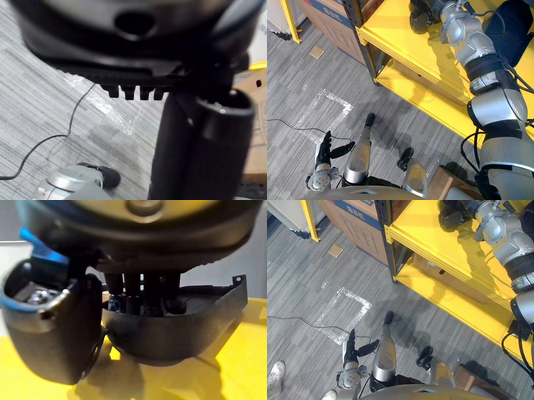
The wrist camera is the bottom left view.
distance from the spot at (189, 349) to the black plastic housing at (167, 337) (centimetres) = 2.1
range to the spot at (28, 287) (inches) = 2.4
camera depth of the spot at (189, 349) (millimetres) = 95
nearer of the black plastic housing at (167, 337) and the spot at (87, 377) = black plastic housing at (167, 337)
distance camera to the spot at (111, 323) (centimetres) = 10.8
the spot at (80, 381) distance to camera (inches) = 4.6
